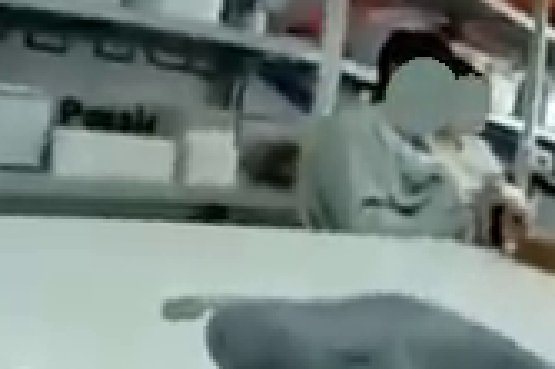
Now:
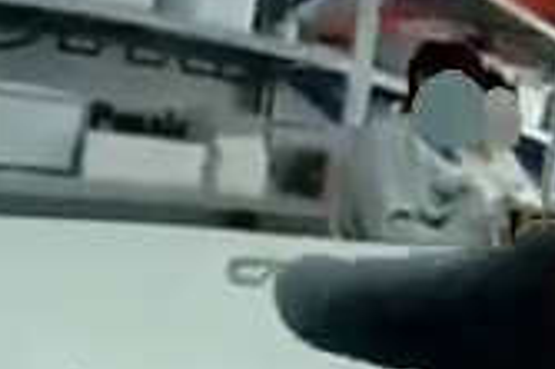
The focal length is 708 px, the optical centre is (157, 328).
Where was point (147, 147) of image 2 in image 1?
[117, 143]
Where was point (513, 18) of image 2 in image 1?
[484, 6]
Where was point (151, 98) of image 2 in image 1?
[119, 93]
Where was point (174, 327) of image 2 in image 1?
[133, 322]
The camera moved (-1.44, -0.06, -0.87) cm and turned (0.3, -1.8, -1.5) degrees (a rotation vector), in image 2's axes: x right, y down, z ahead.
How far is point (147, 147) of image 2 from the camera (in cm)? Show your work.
Match in image 1: (117, 143)
Lens distortion: small
Corrected for the turn = (117, 143) rotated by (-0.3, 1.8, 1.5) degrees = (144, 146)
Parallax in x = 144 - 147 = -3 px, too small to triangulate
Depth ~ 240.6 cm
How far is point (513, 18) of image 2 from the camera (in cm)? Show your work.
Match in image 1: (484, 6)
Lens distortion: too large to triangulate
Depth ~ 295.8 cm
